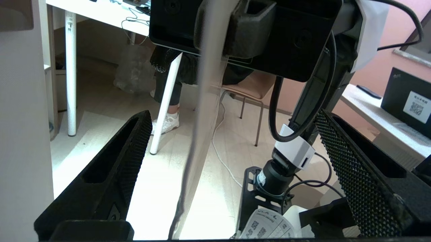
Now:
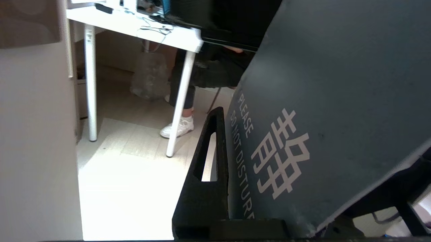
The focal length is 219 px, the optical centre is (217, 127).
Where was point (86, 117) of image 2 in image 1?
[65, 109]
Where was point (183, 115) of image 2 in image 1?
[168, 112]
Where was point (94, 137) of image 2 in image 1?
[73, 132]
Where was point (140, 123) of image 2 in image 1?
[123, 118]
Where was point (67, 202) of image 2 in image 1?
[36, 205]
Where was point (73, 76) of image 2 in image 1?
[51, 65]
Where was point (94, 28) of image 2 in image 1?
[75, 16]
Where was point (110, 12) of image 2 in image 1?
[95, 0]
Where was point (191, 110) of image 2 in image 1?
[176, 106]
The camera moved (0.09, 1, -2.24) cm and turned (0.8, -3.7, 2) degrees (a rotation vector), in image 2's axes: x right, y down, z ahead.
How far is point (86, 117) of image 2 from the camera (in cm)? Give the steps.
Match in image 1: (65, 109)
Lens distortion: small
Corrected for the turn = (65, 109) rotated by (-0.8, 3.7, -2) degrees = (85, 118)
Shift in x = 85 - 86 = -1 px, too small to triangulate
Estimated depth ≈ 143.5 cm
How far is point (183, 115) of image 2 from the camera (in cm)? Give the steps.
Match in image 1: (168, 112)
Lens distortion: small
Corrected for the turn = (168, 112) rotated by (-0.8, 3.7, -2) degrees = (182, 117)
Shift in y = 117 - 115 = 2 px, too small to triangulate
Estimated depth ≈ 154.8 cm
